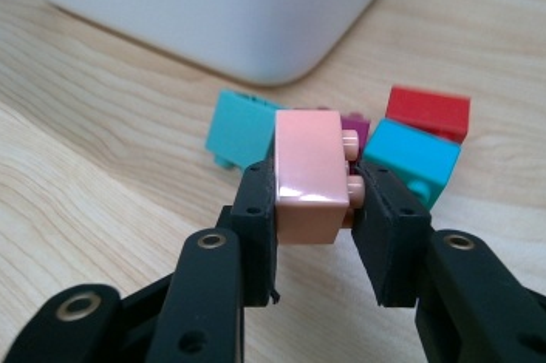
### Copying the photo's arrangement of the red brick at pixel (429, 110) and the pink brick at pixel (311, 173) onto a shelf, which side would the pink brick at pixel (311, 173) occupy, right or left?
left

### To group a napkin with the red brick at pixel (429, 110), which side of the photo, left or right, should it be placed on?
right

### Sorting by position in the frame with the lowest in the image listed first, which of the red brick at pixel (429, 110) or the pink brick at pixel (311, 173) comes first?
the pink brick

